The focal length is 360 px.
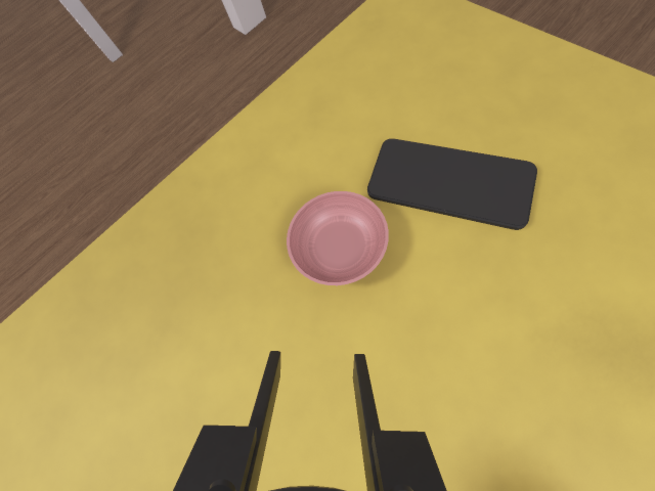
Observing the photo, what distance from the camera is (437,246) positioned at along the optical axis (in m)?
0.355

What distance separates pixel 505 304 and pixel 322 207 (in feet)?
0.643

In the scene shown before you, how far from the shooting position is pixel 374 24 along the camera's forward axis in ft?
1.598

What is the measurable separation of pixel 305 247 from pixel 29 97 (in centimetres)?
227.2

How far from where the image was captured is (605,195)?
34.6 cm

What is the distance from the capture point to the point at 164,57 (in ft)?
5.926

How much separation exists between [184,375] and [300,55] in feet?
5.381

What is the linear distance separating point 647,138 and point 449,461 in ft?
1.201

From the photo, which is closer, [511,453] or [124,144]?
[511,453]

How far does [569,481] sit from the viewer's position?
0.270 metres

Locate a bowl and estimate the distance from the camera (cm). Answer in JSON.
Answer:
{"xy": [337, 238], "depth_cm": 37.2}

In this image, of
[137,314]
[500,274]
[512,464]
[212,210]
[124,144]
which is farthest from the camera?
[124,144]

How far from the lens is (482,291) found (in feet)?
1.089

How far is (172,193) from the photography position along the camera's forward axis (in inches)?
17.13

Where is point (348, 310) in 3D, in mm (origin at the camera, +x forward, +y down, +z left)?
(346, 62, -20)

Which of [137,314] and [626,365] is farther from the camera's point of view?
[137,314]

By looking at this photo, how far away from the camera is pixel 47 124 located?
69.42 inches

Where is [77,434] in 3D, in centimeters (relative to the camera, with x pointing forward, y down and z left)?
(34.4, 18.1, 24.0)

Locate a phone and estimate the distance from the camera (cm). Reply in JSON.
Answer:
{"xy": [454, 182], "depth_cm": 36.9}
